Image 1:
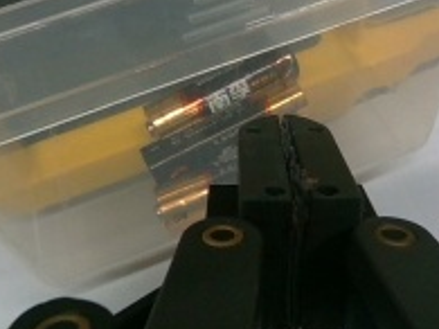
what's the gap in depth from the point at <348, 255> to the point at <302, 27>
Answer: 2.5 cm
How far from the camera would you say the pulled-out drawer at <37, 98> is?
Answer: 8.9 cm
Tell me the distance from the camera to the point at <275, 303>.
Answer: 7.8 cm
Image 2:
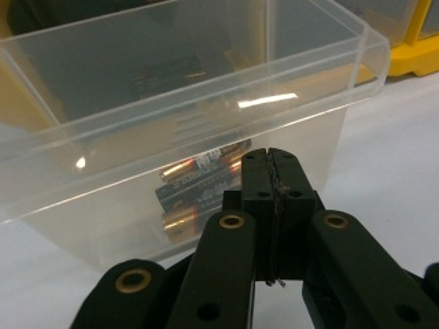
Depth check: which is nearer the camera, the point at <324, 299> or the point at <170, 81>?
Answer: The point at <324, 299>
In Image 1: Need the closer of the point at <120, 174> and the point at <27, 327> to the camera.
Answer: The point at <27, 327>
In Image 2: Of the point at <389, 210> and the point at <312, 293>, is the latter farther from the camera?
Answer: No
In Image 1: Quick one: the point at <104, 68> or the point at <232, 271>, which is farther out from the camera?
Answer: The point at <104, 68>
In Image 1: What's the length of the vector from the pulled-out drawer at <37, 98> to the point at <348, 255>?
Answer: 6.0 cm
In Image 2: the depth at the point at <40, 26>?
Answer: 14.5 cm
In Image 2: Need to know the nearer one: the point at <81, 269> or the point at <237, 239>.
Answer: The point at <237, 239>
